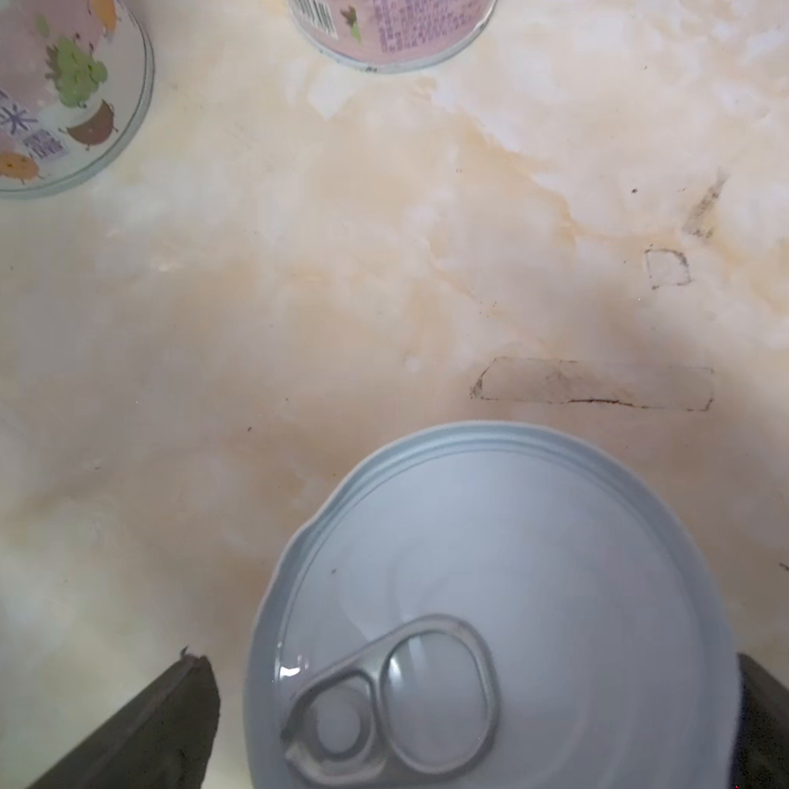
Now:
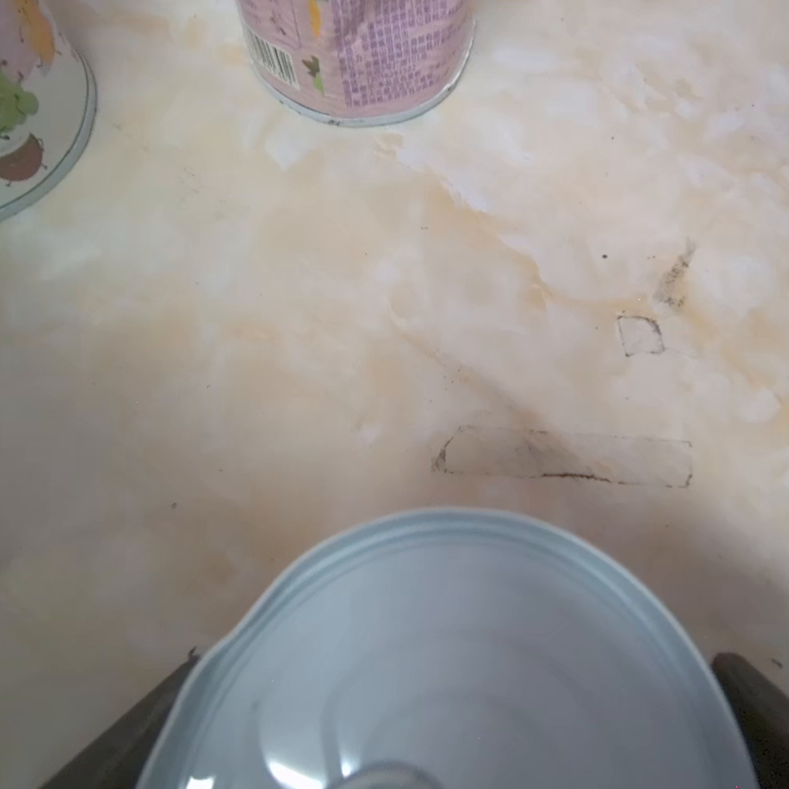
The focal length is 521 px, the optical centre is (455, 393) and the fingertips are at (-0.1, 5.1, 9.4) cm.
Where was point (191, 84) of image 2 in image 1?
[236, 38]
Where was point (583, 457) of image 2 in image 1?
[608, 384]
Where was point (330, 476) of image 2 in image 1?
[379, 404]
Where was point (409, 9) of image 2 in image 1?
out of view
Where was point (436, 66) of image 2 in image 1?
[467, 5]
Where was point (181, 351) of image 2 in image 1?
[245, 295]
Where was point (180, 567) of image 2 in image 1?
[257, 480]
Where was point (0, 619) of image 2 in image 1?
[119, 520]
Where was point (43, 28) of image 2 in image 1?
out of view
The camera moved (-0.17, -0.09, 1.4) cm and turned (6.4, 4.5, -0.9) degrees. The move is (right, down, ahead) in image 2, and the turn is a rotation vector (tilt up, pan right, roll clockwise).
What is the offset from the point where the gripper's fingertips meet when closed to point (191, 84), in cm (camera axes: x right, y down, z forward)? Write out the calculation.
Match in image 1: (236, 38)
Lens distortion: small, but non-square pixels can throw off triangulation
Depth by eye ≈ 16.0 cm
Right of the camera ≈ -8.2 cm
Down from the camera ≈ -8.9 cm
From the fingertips = (right, down, depth) - fingertips = (-8.2, -8.9, 16.0) - (-0.1, 5.1, 9.4) = (-8.1, -14.0, 6.6) cm
Between the fingers? no
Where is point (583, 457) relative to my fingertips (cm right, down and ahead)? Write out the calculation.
Match in image 1: (608, 384)
Lens distortion: small
Corrected for the turn = (608, 384) rotated by (-6.4, -4.5, 0.9) degrees = (565, 444)
Shift in x = 565 - 583 = -18 px
Pixels from centre = 565 - 455 = 110 px
Depth = (focal length · move right - pixels from centre · move ahead) / shift = (521 · (-0.17) - 110 · 1.4) / (-18) = (-88.57 - 154) / (-18) = -242.57 / (-18) = 13.5 cm
Right of the camera = (x - centre x) · depth / focal length = (583 - 455) · 13.5 / 521 = 3.3 cm
Down from the camera = (y - centre y) · depth / focal length = (457 - 393) · 13.5 / 521 = 1.7 cm
From the fingertips = (right, down, depth) - fingertips = (3.3, 1.7, 13.5) - (-0.1, 5.1, 9.4) = (3.4, -3.4, 4.1) cm
Between the fingers? no
